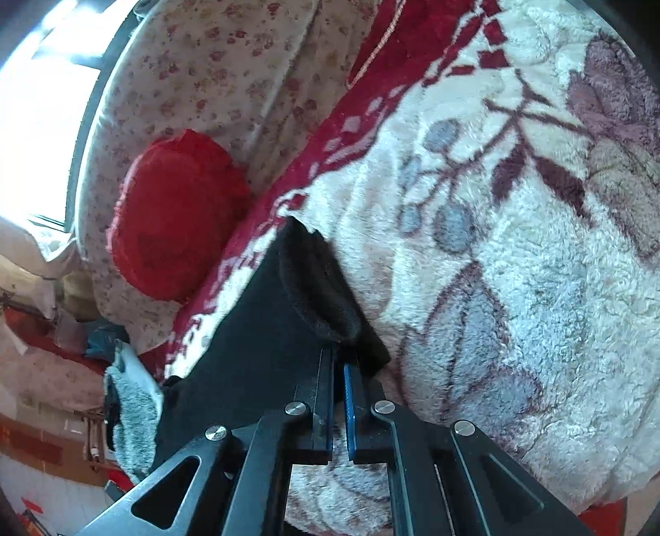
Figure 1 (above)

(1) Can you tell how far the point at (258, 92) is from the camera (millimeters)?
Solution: around 373 millimetres
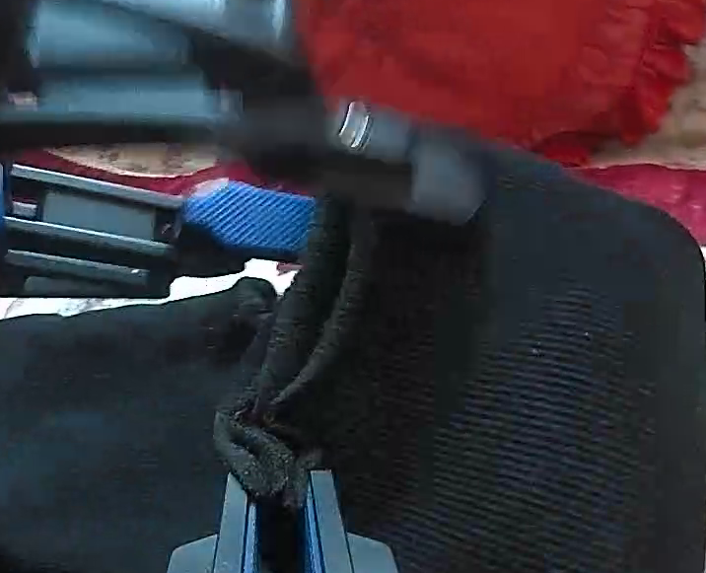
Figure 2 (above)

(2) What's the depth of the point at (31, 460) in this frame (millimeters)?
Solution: around 233 millimetres
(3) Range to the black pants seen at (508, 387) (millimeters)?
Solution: around 130 millimetres
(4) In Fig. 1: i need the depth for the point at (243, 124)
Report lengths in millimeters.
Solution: around 404 millimetres
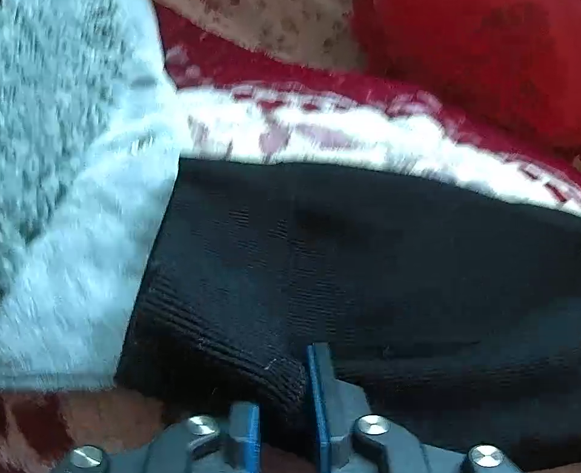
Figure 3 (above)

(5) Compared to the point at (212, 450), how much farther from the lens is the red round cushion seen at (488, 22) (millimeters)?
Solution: around 271 millimetres
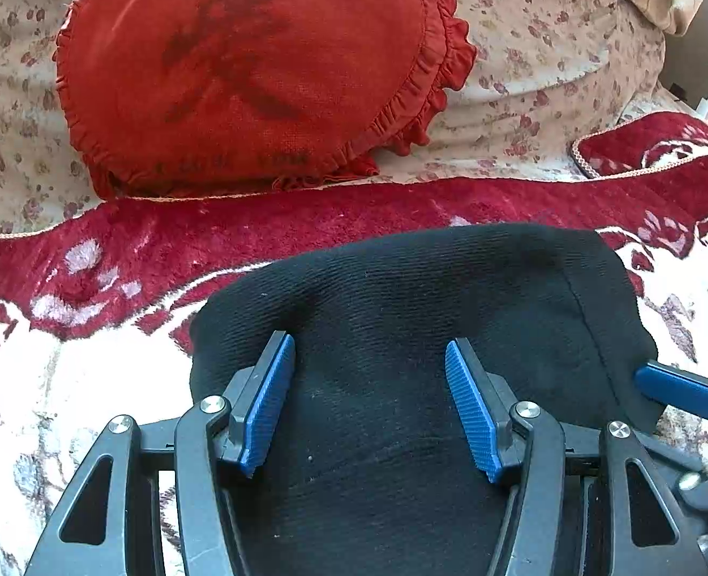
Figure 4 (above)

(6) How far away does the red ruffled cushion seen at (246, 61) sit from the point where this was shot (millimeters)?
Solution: around 200 millimetres
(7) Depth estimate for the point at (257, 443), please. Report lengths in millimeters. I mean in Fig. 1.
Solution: around 58 millimetres
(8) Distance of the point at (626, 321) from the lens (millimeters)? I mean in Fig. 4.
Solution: around 122 millimetres
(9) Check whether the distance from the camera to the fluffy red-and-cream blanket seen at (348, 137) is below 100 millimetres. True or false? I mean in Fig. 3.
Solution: false
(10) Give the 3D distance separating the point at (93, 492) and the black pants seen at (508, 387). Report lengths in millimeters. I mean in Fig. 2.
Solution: around 163 millimetres
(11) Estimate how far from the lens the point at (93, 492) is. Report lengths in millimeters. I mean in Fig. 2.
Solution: around 207 millimetres
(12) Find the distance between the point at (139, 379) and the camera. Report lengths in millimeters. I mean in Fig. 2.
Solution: around 243 millimetres
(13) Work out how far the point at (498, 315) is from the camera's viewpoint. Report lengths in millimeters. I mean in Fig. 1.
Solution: around 91 millimetres
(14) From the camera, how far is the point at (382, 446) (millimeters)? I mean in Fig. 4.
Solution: around 87 millimetres
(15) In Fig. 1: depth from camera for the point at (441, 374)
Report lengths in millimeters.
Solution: around 103 millimetres
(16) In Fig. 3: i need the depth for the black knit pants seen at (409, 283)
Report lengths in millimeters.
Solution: around 150 millimetres
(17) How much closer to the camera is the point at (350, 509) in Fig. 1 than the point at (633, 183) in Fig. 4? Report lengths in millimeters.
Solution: 184 millimetres
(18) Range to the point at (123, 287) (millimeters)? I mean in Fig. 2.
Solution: around 163 millimetres
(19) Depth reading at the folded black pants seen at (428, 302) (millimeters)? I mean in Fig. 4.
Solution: around 116 millimetres
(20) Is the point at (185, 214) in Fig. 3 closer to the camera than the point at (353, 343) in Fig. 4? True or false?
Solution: false
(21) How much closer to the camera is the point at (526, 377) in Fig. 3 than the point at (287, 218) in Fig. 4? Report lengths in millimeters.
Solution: 93 millimetres
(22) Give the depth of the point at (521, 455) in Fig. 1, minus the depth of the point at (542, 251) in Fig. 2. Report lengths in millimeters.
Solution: -76 millimetres
